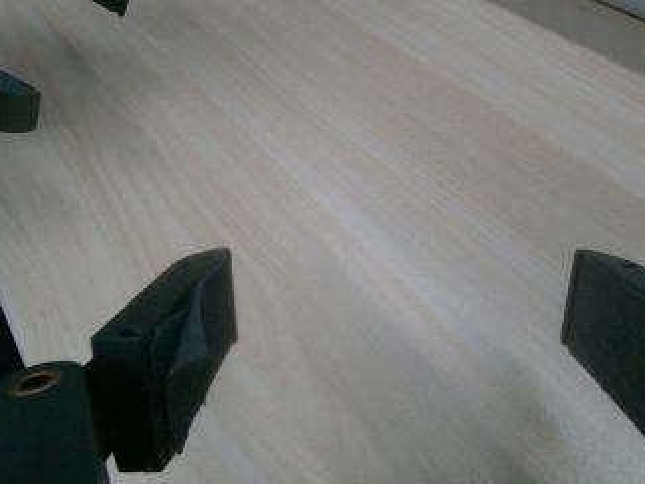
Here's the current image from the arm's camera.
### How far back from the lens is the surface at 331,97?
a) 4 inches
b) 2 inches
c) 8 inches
c

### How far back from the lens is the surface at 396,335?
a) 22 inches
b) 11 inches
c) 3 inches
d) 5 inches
d

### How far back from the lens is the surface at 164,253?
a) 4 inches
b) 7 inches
b

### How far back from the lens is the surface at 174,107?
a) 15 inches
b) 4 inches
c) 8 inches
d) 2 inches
c

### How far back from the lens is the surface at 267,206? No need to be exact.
7 inches

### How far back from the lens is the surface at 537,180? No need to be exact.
6 inches

